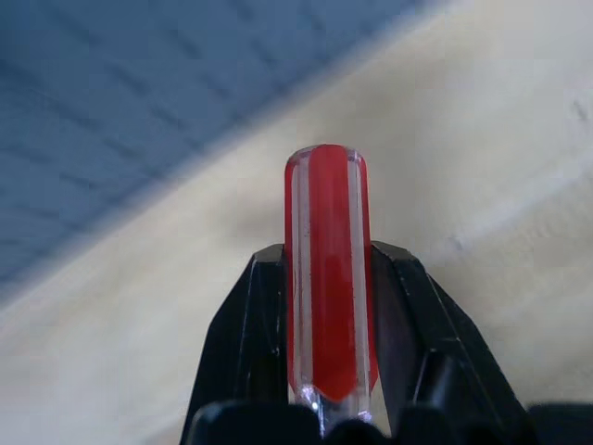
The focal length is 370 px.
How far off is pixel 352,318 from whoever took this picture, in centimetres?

Pixel 352,318 sits about 8.9 cm away.

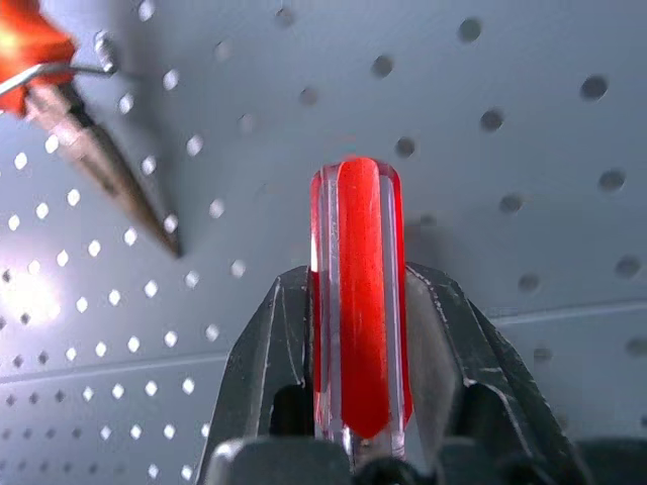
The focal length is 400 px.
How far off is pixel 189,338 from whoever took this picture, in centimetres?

Pixel 189,338 sits about 17.1 cm away.

